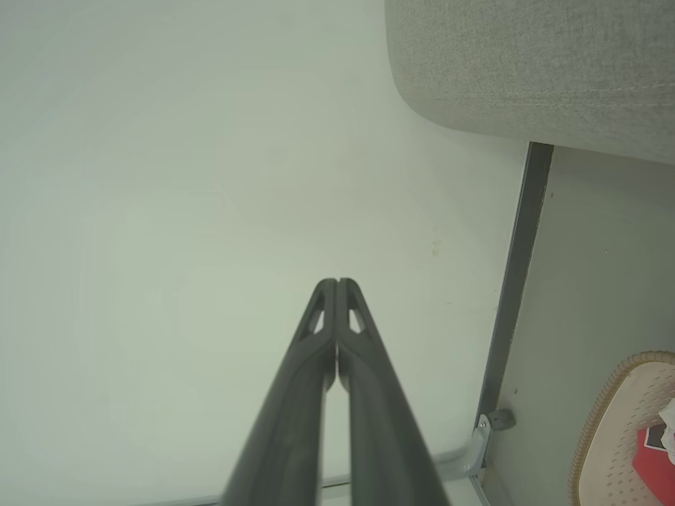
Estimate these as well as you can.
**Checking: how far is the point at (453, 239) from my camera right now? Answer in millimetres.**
666 mm

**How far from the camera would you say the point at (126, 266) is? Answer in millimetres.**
591 mm

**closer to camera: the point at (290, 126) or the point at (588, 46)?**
the point at (588, 46)

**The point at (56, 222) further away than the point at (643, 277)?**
yes

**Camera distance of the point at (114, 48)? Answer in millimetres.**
479 mm

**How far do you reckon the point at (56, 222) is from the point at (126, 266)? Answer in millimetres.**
116 mm

